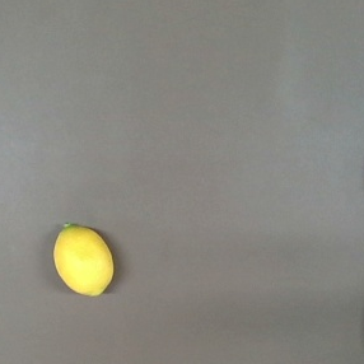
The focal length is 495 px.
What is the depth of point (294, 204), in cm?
62.8
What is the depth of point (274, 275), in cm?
63.4
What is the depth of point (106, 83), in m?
0.61
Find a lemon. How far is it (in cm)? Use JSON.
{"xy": [86, 261], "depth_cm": 57.8}
